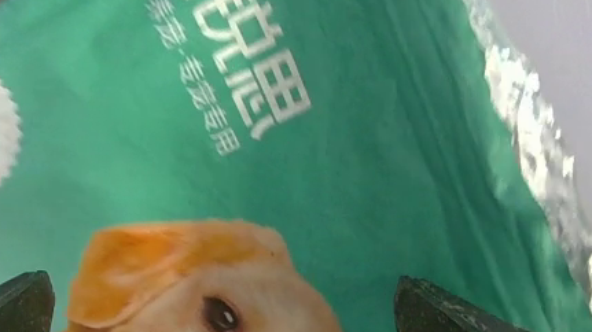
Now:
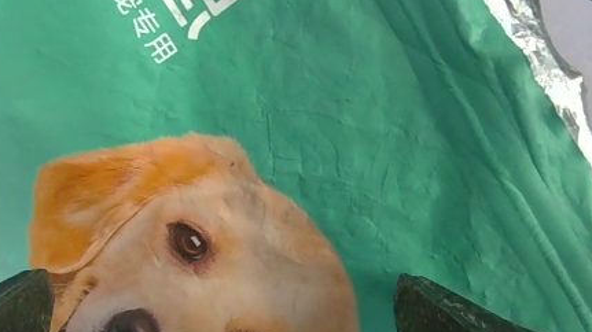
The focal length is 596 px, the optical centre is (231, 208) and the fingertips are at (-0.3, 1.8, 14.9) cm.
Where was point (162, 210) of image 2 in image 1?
[201, 284]
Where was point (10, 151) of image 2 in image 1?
[69, 213]
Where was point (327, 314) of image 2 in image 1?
out of view
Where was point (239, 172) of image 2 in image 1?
[277, 262]
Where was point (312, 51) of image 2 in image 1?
[357, 169]
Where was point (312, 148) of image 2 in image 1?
[345, 253]
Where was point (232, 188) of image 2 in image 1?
[269, 275]
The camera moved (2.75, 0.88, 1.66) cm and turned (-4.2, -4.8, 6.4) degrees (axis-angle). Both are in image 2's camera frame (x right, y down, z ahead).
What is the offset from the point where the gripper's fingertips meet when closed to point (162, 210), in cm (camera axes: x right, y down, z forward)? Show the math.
Same point in image 1: (201, 284)
Lens distortion: small
Corrected for the turn = (201, 284) rotated by (4.2, 4.8, -6.4) degrees = (257, 240)
Parallax in x = 257 − 162 = 95 px
Pixels from centre = 257 − 231 = 26 px
Depth = (focal length × move right − pixels from centre × move ahead) / parallax = (596 × 2.75 − 26 × 1.66) / 95 = (1639 − 43.16) / 95 = 1595.84 / 95 = 16.8 cm
Right of the camera = (x − centre x) × depth / focal length = (162 − 231) × 16.8 / 596 = -1.9 cm
Down from the camera = (y − centre y) × depth / focal length = (210 − 208) × 16.8 / 596 = 0.1 cm
Offset = (right, down, depth) − fingertips = (-1.9, 0.1, 16.8) − (-0.3, 1.8, 14.9) = (-1.6, -1.7, 1.9) cm
Between the fingers? no
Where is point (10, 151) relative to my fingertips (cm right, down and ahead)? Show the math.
Same point in image 1: (69, 213)
Lens distortion: small
Corrected for the turn = (69, 213) rotated by (4.2, 4.8, -6.4) degrees = (120, 185)
Parallax in x = 120 − 10 = 110 px
Pixels from centre = 120 − 231 = -111 px
Depth = (focal length × move right − pixels from centre × move ahead) / parallax = (596 × 2.75 − (-111) × 1.66) / 110 = (1639 − (-184.26)) / 110 = 1823.26 / 110 = 16.6 cm
Right of the camera = (x − centre x) × depth / focal length = (10 − 231) × 16.6 / 596 = -6.2 cm
Down from the camera = (y − centre y) × depth / focal length = (151 − 208) × 16.6 / 596 = -1.6 cm
Offset = (right, down, depth) − fingertips = (-6.2, -1.6, 16.6) − (-0.3, 1.8, 14.9) = (-5.9, -3.4, 1.7) cm
Between the fingers? no
